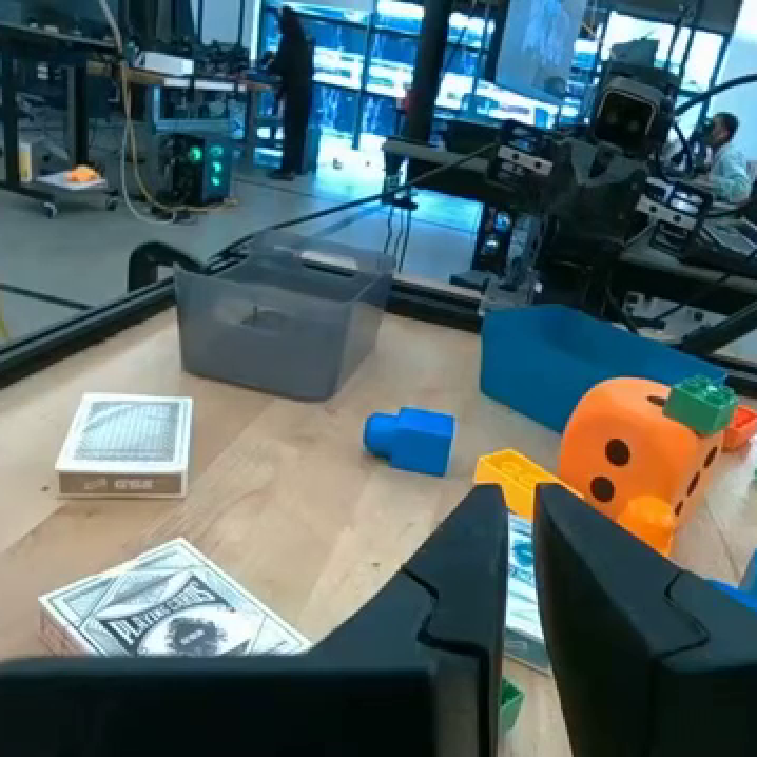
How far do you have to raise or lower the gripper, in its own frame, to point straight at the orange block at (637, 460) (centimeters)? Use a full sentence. For the arm to point straight at the orange block at (637, 460), its up/down shift in the gripper's frame is 13cm down.
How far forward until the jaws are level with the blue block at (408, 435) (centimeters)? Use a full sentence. The approach-axis offset between the TCP and the blue block at (408, 435) is 31cm.
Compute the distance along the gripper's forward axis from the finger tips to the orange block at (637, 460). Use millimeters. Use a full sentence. The fingertips would draw level with the orange block at (637, 460) after a forward move of 273mm.
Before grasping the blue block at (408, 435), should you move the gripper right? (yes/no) no
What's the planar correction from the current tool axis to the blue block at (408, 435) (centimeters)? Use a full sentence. To line the gripper up with the blue block at (408, 435) in its own frame, it should move 4cm left and 13cm down.
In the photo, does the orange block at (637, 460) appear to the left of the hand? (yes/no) no
